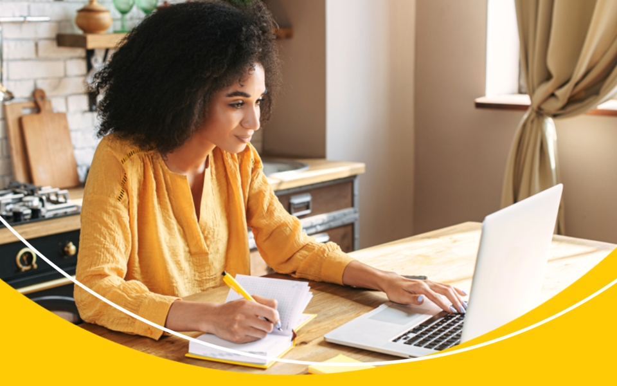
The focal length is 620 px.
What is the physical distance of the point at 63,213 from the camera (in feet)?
6.73

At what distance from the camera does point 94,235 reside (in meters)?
1.22

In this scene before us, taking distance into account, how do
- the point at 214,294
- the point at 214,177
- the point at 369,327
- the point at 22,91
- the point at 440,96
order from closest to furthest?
1. the point at 369,327
2. the point at 214,294
3. the point at 214,177
4. the point at 22,91
5. the point at 440,96

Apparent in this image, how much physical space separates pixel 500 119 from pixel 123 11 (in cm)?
178

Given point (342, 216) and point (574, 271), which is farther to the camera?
point (342, 216)

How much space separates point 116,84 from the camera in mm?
1450

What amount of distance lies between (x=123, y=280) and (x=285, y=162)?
72.6 inches

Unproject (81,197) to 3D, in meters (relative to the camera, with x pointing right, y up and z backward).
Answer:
(-0.84, -0.02, -2.28)

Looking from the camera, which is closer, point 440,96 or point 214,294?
point 214,294

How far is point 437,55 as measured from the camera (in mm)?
3199

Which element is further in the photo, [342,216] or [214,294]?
[342,216]

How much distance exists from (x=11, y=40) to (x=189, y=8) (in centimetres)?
131

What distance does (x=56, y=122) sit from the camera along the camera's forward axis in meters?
2.47

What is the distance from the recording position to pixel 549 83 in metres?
2.56

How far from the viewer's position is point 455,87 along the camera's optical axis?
10.3 ft

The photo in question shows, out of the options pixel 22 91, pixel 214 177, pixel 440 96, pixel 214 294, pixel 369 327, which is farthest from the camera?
pixel 440 96

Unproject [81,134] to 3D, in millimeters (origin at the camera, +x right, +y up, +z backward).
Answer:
(-962, 246, -2607)

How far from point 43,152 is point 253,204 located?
1236 millimetres

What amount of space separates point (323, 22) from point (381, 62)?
43 cm

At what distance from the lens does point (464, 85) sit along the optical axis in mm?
3096

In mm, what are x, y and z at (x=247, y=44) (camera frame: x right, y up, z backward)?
(-138, 339, -1403)

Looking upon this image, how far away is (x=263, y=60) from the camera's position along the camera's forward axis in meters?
1.52

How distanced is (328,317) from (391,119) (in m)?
2.23
